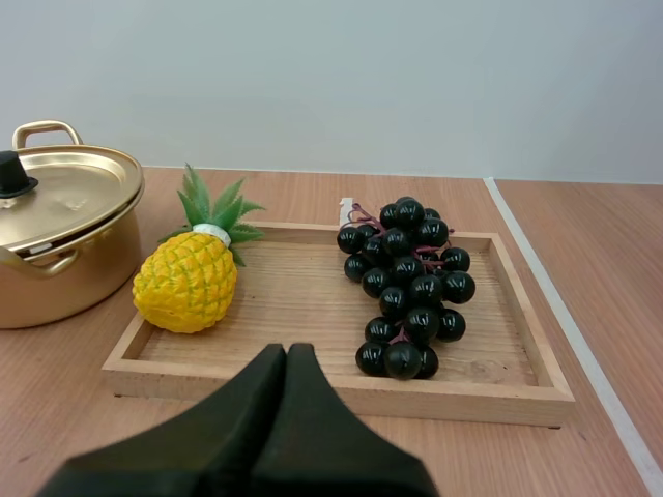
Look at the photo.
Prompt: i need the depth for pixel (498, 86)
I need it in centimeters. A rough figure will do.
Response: ~41 cm

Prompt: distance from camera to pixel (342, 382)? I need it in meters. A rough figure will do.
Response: ~0.22 m

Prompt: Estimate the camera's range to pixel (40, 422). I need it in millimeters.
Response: ~224 mm

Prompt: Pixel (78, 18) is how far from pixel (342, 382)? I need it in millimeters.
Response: ~434 mm

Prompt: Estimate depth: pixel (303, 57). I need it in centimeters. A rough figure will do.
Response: ~40 cm

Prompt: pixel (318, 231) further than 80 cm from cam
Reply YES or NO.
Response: NO

